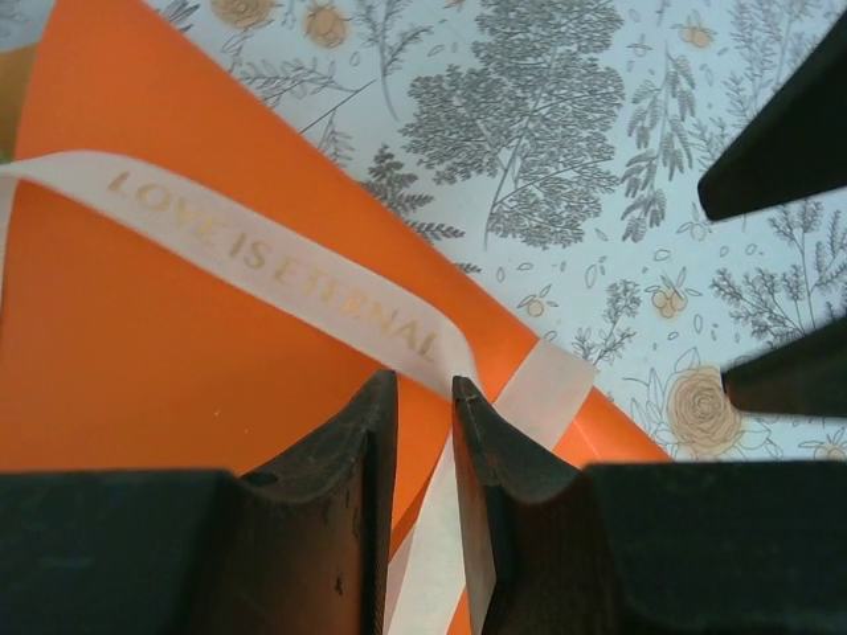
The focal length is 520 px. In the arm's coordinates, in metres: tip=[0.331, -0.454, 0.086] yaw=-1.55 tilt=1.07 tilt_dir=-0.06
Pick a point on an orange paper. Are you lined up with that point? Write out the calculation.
Orange paper: at (139, 363)
Going straight down, the gripper lands at: (400, 395)
Offset right in the picture: about -0.090 m
Offset up in the picture: about 0.008 m
Picture right, in the arm's axes = (cos(yaw), sin(yaw)) = (cos(-1.55), sin(-1.55)) = (0.021, -1.000)
Picture up, in the arm's axes = (-sin(yaw), cos(yaw)) = (1.000, 0.021)
Move = offset right * picture right + offset up * picture up = -0.090 * (0.021, -1.000) + 0.008 * (1.000, 0.021) = (0.006, 0.090) m
Target = tip + move = (0.331, -0.454) + (0.006, 0.090) = (0.337, -0.364) m
Distance to move = sqrt(0.006^2 + 0.090^2) = 0.090 m
Lined up (within 0.02 m)? 0.090 >= 0.02, so no
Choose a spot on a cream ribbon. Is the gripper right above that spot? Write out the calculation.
Cream ribbon: at (201, 225)
Going straight down, the gripper lands at: (400, 395)
Offset right in the picture: about -0.070 m
Offset up in the picture: about 0.051 m
Picture right, in the arm's axes = (cos(yaw), sin(yaw)) = (cos(-1.55), sin(-1.55)) = (0.021, -1.000)
Picture up, in the arm's axes = (-sin(yaw), cos(yaw)) = (1.000, 0.021)
Move = offset right * picture right + offset up * picture up = -0.070 * (0.021, -1.000) + 0.051 * (1.000, 0.021) = (0.050, 0.071) m
Target = tip + move = (0.331, -0.454) + (0.050, 0.071) = (0.381, -0.383) m
Distance to move = sqrt(0.050^2 + 0.071^2) = 0.087 m
Lined up (within 0.02 m)? 0.087 >= 0.02, so no
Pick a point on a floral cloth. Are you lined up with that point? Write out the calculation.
Floral cloth: at (543, 138)
Going straight down, the gripper lands at: (400, 395)
Offset right in the picture: about 0.068 m
Offset up in the picture: about 0.122 m
Picture right, in the arm's axes = (cos(yaw), sin(yaw)) = (cos(-1.55), sin(-1.55)) = (0.021, -1.000)
Picture up, in the arm's axes = (-sin(yaw), cos(yaw)) = (1.000, 0.021)
Move = offset right * picture right + offset up * picture up = 0.068 * (0.021, -1.000) + 0.122 * (1.000, 0.021) = (0.123, -0.065) m
Target = tip + move = (0.331, -0.454) + (0.123, -0.065) = (0.454, -0.519) m
Distance to move = sqrt(0.123^2 + (-0.065)^2) = 0.139 m
Lined up (within 0.02 m)? 0.139 >= 0.02, so no
